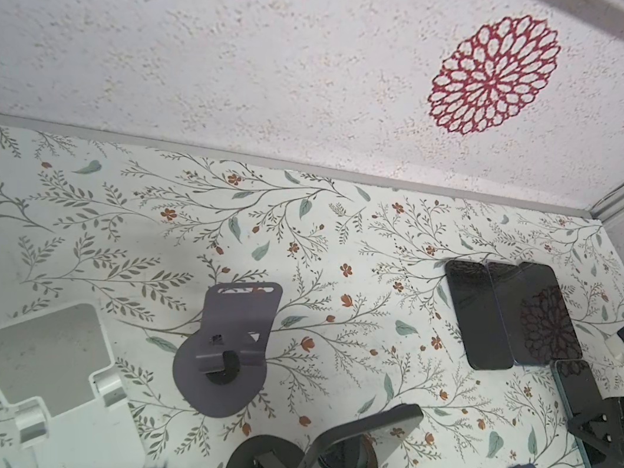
To protect a centred gripper from the black phone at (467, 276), on which side should a bumper pad go, left or right? Answer: right
Splitting the image down the middle and listing items per half, on which half's list, left or right, does the black phone appear? Answer: right
